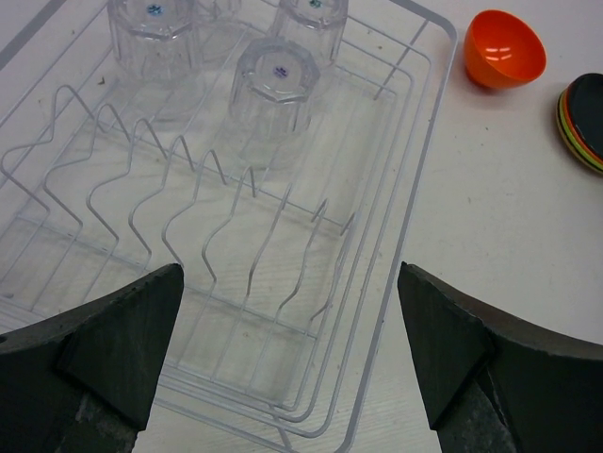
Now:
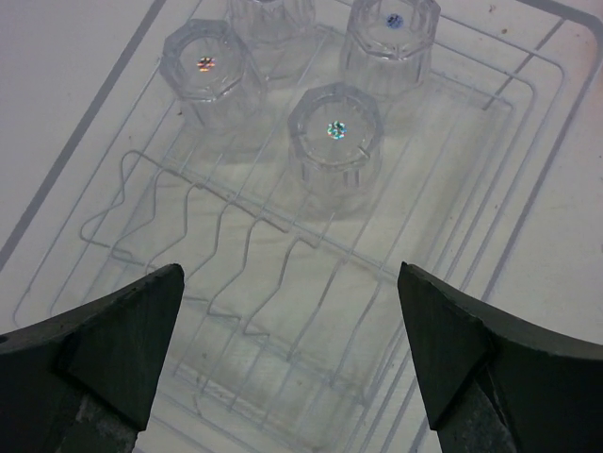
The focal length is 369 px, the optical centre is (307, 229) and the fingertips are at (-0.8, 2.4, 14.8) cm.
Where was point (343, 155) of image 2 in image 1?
[287, 92]
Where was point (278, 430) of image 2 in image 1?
[229, 385]
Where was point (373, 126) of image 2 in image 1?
[310, 73]
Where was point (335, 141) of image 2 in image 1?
[280, 80]
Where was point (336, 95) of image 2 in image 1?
[279, 46]
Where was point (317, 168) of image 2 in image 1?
[265, 101]
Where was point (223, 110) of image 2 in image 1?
[170, 56]
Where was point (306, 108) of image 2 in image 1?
[254, 52]
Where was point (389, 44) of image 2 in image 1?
[315, 16]
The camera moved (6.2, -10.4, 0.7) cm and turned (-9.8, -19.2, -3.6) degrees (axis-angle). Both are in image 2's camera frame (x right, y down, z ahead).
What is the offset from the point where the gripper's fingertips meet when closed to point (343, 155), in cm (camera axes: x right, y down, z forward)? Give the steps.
Match in image 1: (287, 92)
Lens distortion: small
With the camera's turn undone = (287, 92) rotated by (9.8, 19.2, 3.6) degrees = (430, 9)
Parallax in y = 9 - 155 = -146 px
Pixels from centre = 9 - 229 = -220 px
Depth = (focal length × move down - pixels from centre × move ahead) / parallax = (369 × (-10.4) - (-220) × 0.7) / (-146) = (-3837.6 - (-154)) / (-146) = -3683.6 / (-146) = 25.2 cm
Right of the camera = (x - centre x) × depth / focal length = (343 - 307) × 25.2 / 369 = 2.5 cm
Down from the camera = (y - centre y) × depth / focal length = (155 - 229) × 25.2 / 369 = -5.1 cm
From the fingertips = (right, down, depth) - fingertips = (2.5, -5.1, 25.2) - (-0.8, 2.4, 14.8) = (3.3, -7.5, 10.4) cm
Between the fingers? no
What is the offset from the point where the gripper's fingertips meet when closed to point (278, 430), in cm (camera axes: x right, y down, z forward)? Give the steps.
Match in image 1: (229, 385)
Lens distortion: small
With the camera's turn undone = (229, 385) rotated by (9.8, 19.2, 3.6) degrees = (348, 312)
Parallax in y = 312 - 430 = -118 px
Pixels from centre = 312 - 229 = 83 px
Depth = (focal length × move down - pixels from centre × move ahead) / parallax = (369 × (-10.4) - 83 × 0.7) / (-118) = (-3837.6 - 58.1) / (-118) = -3895.7 / (-118) = 33.0 cm
Right of the camera ≈ -2.6 cm
Down from the camera ≈ 18.1 cm
From the fingertips = (right, down, depth) - fingertips = (-2.6, 18.1, 33.0) - (-0.8, 2.4, 14.8) = (-1.8, 15.7, 18.2) cm
Between the fingers? no
